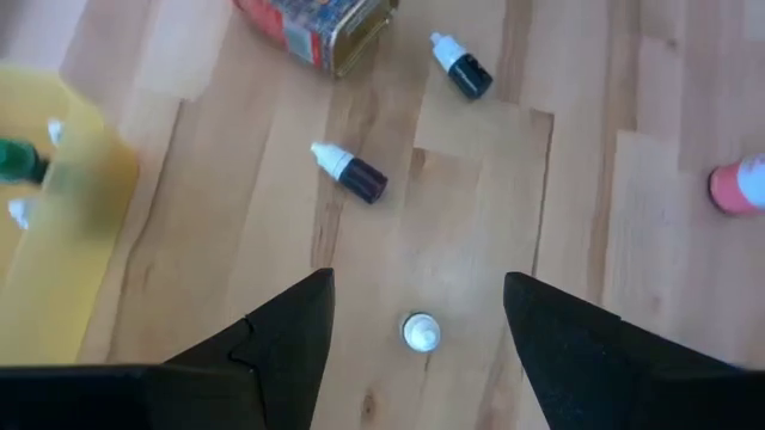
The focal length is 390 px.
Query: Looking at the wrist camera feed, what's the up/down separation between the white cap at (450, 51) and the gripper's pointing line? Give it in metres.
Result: 0.071 m up
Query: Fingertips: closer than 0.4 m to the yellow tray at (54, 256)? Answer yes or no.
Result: yes
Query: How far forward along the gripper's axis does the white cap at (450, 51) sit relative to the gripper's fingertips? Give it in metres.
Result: 0.163 m
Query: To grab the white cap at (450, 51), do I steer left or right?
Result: right
